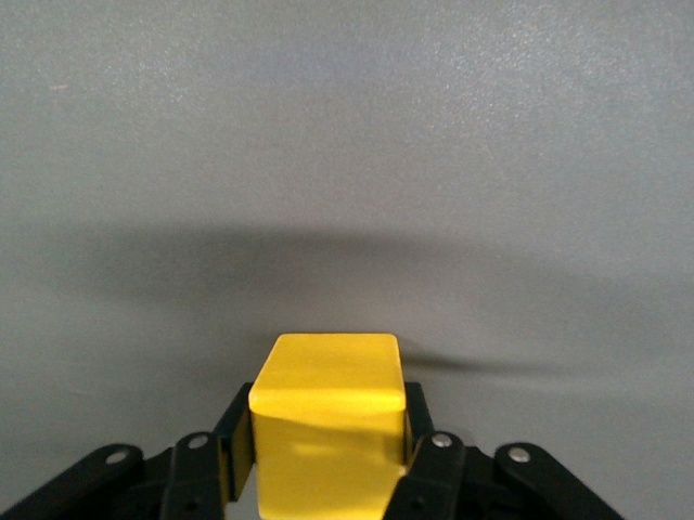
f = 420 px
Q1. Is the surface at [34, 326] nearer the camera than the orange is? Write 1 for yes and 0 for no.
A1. not in frame

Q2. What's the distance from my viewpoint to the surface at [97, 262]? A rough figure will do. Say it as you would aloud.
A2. eighteen centimetres

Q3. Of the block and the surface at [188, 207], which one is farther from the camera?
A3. the surface at [188, 207]

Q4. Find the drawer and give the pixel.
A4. can't see any drawer

